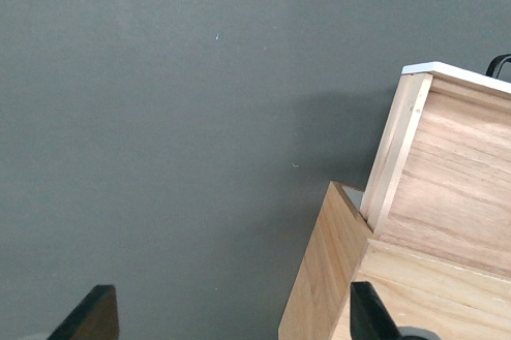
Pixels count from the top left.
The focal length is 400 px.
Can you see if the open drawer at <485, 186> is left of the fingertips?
No

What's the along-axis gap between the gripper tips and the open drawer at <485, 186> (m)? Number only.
0.285

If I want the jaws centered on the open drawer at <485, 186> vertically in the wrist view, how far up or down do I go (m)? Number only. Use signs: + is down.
-0.006

